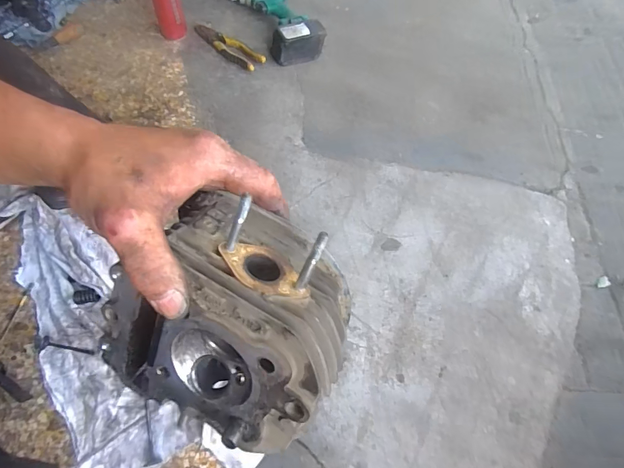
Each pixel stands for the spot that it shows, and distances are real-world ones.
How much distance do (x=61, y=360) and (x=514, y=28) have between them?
1.311m

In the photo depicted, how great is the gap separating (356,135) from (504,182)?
0.332m

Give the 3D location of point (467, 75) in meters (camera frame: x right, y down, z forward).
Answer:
(0.370, -0.391, 0.990)

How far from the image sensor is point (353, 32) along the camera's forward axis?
954 mm

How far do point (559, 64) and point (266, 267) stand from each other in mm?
1202

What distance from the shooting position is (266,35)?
86.9 centimetres

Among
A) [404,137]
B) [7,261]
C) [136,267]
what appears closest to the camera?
[136,267]

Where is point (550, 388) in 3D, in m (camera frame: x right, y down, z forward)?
(0.407, 0.263, 0.773)

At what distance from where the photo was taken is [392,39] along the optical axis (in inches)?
38.31

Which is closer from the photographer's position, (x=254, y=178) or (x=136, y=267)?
(x=136, y=267)

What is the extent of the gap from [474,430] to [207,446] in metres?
0.423

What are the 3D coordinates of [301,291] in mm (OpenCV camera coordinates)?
(-7, 30, 222)

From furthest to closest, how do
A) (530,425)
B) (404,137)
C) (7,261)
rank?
1. (404,137)
2. (530,425)
3. (7,261)

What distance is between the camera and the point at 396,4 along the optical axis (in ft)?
3.377

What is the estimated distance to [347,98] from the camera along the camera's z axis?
0.870 metres

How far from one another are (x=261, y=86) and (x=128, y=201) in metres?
0.704

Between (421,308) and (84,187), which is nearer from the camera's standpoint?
(84,187)

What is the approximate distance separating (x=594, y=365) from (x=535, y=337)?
135mm

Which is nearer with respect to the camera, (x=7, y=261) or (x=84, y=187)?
(x=84, y=187)

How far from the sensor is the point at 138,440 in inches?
22.07

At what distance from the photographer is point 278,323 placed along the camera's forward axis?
0.203 meters

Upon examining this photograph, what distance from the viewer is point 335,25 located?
3.086ft

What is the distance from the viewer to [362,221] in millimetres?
765
